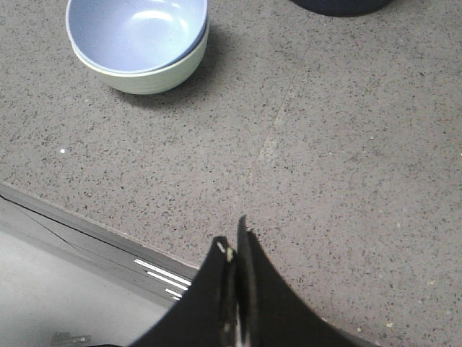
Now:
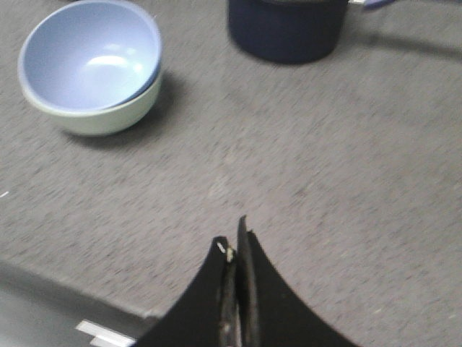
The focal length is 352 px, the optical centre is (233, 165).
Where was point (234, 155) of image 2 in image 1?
[285, 117]
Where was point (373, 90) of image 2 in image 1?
[438, 45]
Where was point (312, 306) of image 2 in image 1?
[364, 274]
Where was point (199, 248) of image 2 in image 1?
[251, 211]
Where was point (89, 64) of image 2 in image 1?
[134, 17]
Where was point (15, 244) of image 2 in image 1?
[75, 200]
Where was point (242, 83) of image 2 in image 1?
[293, 37]
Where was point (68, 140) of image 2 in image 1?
[117, 98]
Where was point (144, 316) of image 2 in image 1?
hidden
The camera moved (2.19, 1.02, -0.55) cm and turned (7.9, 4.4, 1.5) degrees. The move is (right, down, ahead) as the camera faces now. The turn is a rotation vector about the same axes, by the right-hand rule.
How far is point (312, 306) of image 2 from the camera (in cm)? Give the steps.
Same point in image 1: (364, 274)
Lens distortion: small
Corrected for the turn = (364, 274) rotated by (-7.9, -4.4, -1.5) degrees = (344, 323)
Parallax in x = 344 - 312 = 32 px
Pixels from centre = 344 - 233 = 111 px
Depth = (focal length * move right - pixels from centre * move ahead) / parallax = (352 * 2.19 - 111 * (-0.55)) / 32 = (770.88 - (-61.05)) / 32 = 831.93 / 32 = 26.0 cm
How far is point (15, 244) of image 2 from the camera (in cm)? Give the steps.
Same point in image 1: (75, 200)
Lens distortion: small
Corrected for the turn = (75, 200) rotated by (-7.9, -4.4, -1.5) degrees = (38, 257)
Parallax in x = 38 - 15 = 23 px
Pixels from centre = 38 - 233 = -195 px
Depth = (focal length * move right - pixels from centre * move ahead) / parallax = (352 * 2.19 - (-195) * (-0.55)) / 23 = (770.88 - 107.25) / 23 = 663.63 / 23 = 28.9 cm
